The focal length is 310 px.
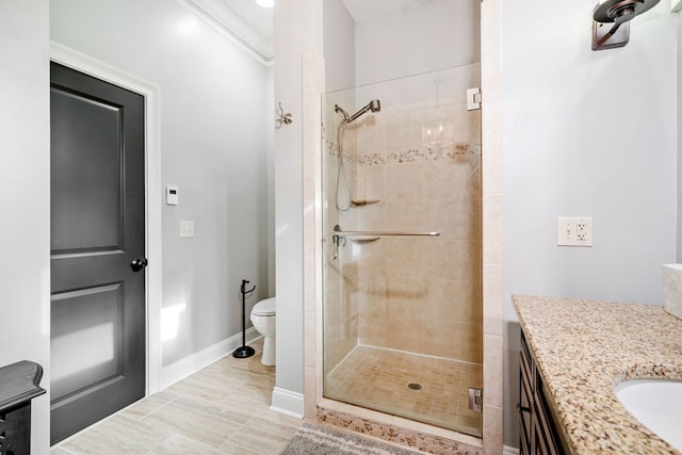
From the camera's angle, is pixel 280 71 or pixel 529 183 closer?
pixel 529 183

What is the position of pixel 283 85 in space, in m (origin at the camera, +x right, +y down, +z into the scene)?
(-0.35, -0.87, 1.89)

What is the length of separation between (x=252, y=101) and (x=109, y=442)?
2.77m

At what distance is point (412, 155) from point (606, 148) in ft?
3.33

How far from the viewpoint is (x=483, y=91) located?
1440 mm

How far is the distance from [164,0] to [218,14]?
462 mm

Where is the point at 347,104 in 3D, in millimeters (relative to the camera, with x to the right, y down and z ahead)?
(46, -821, 2057)

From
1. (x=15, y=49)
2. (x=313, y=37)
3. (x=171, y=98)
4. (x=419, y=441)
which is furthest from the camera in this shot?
(x=171, y=98)

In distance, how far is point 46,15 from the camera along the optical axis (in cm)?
129

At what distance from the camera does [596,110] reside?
1.29 meters

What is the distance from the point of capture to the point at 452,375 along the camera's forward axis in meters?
1.87

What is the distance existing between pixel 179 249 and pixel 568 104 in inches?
97.5

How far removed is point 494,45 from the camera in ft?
4.63

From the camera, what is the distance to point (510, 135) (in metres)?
1.41

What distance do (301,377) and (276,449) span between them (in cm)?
38

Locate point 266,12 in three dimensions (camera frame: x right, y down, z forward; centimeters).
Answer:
(-63, -183, 261)

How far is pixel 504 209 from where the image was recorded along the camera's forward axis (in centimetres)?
143

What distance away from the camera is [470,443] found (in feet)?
4.82

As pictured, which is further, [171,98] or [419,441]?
[171,98]

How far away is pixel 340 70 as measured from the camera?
236cm

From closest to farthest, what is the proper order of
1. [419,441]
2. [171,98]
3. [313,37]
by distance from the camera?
[419,441] → [313,37] → [171,98]

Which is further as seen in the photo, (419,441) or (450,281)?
(450,281)

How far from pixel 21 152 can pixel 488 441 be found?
93.3 inches
